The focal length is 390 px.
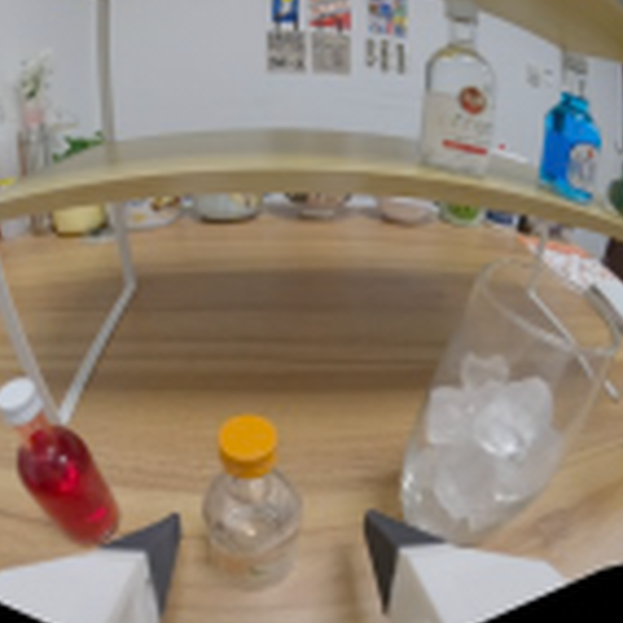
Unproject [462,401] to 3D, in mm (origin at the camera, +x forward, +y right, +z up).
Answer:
(125, 54, -30)

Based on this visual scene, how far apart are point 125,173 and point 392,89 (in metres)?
1.956

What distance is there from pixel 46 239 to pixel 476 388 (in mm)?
648

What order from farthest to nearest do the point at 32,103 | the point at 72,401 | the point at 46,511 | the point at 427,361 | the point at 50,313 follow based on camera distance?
1. the point at 32,103
2. the point at 50,313
3. the point at 427,361
4. the point at 72,401
5. the point at 46,511

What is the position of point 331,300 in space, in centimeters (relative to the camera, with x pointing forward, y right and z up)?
(37.7, 2.0, 1.1)

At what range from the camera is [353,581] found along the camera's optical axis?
150 millimetres

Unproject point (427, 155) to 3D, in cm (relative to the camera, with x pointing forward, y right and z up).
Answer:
(17.5, 6.0, 7.8)

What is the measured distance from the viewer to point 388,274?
1.432ft

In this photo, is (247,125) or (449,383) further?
(247,125)

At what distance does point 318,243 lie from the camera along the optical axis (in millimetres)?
505

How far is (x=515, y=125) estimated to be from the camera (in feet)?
5.959

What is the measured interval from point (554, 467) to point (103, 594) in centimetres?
16.1

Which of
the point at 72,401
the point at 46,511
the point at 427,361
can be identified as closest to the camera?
the point at 46,511

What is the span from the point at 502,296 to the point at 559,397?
0.177 feet

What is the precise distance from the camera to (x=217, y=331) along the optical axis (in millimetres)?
321

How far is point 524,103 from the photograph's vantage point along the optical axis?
1743 millimetres

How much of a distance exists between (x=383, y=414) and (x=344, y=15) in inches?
77.73

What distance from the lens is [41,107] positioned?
3.147ft

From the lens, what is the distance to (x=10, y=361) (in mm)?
260

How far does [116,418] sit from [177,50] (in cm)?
191.1

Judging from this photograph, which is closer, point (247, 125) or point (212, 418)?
point (212, 418)

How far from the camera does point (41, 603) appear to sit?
5.0cm

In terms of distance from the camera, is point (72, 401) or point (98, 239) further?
point (98, 239)
